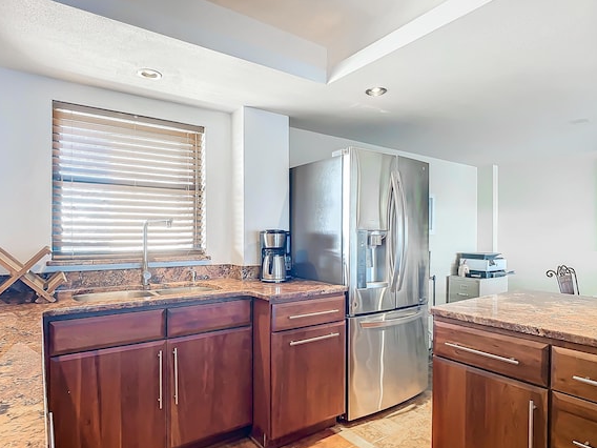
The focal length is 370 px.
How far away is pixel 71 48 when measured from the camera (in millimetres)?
1811

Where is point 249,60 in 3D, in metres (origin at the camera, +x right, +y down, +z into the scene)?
(-0.26, -0.86, 1.95)

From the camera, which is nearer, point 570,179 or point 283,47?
point 283,47

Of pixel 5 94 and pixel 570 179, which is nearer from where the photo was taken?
pixel 5 94

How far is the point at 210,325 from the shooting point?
2.07 meters

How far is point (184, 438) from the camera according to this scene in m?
1.98

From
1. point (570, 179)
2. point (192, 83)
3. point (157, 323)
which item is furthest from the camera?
point (570, 179)

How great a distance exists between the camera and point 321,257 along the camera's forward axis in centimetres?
262

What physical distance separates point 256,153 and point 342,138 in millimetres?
1157

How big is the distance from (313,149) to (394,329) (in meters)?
1.73

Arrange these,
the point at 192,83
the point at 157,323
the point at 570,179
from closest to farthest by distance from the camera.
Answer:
the point at 157,323 < the point at 192,83 < the point at 570,179

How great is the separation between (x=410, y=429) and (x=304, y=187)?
1.82m

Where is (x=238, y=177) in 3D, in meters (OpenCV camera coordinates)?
(-0.45, -0.35, 2.74)

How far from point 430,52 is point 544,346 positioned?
1405 millimetres

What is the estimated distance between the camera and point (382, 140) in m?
3.69

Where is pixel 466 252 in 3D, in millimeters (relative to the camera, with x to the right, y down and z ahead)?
(2159, 375, 4718)

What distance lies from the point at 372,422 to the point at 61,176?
2.56 m

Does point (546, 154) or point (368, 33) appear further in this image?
point (546, 154)

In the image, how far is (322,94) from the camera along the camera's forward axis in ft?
7.93

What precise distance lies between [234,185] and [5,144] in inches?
53.7

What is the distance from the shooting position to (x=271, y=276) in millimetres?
2594

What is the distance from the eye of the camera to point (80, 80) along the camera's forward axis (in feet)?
7.24

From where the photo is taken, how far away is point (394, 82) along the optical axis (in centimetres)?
221
